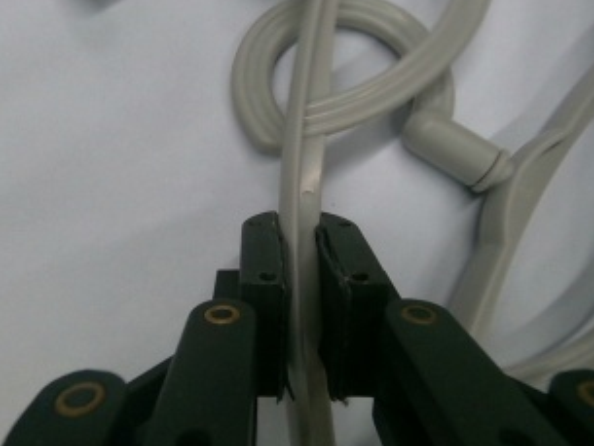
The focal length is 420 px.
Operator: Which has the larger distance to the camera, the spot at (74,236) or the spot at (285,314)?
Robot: The spot at (74,236)
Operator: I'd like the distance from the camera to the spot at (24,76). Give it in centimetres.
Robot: About 11.5 cm
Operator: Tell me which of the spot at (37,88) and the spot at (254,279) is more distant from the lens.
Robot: The spot at (37,88)
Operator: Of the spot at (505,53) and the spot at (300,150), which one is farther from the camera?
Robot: The spot at (505,53)
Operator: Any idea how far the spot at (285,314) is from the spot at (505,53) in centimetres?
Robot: About 11.8 cm
